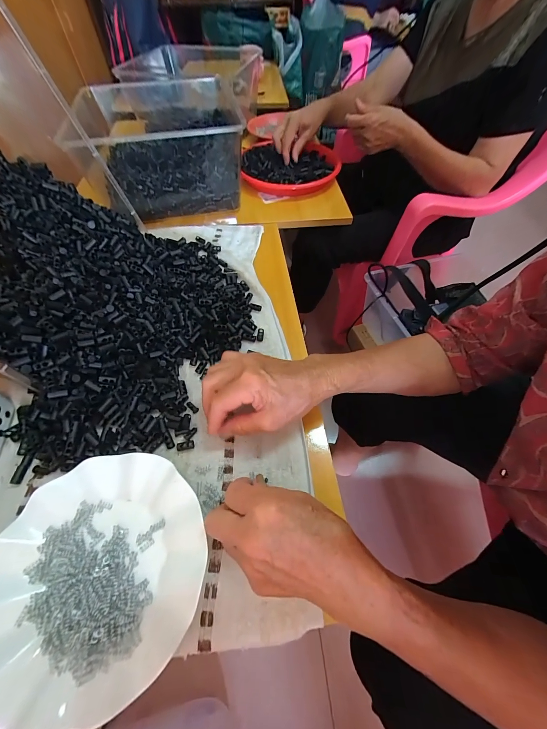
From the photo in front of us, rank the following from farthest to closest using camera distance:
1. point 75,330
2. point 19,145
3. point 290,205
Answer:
point 290,205 → point 19,145 → point 75,330

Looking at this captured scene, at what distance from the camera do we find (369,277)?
649 mm

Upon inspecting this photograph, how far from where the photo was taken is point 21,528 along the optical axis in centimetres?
25.7

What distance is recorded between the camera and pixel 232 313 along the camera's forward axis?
1.297ft

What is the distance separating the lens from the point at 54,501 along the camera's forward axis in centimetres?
27.0

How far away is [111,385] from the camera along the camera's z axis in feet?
1.075

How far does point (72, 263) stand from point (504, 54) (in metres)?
0.835

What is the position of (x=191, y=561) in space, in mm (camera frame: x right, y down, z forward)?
(-74, 176, 245)

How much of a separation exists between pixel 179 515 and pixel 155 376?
162 millimetres

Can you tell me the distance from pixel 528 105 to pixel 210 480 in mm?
857

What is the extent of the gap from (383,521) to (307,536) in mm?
608

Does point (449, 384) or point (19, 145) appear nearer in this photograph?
point (449, 384)

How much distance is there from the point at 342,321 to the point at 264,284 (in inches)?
15.39

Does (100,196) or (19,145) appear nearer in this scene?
(19,145)

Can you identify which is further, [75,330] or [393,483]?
[393,483]

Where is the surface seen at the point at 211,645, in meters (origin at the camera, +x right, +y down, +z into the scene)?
(-0.052, 0.233, 0.228)

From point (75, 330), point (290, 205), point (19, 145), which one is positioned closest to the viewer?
point (75, 330)

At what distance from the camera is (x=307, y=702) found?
0.573 meters

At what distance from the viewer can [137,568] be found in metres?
0.249

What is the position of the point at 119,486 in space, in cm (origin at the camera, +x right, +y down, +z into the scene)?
(-15.8, 12.5, 28.2)

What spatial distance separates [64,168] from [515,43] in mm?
826

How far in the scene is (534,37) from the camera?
1.590 feet

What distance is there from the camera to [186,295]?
15.08 inches
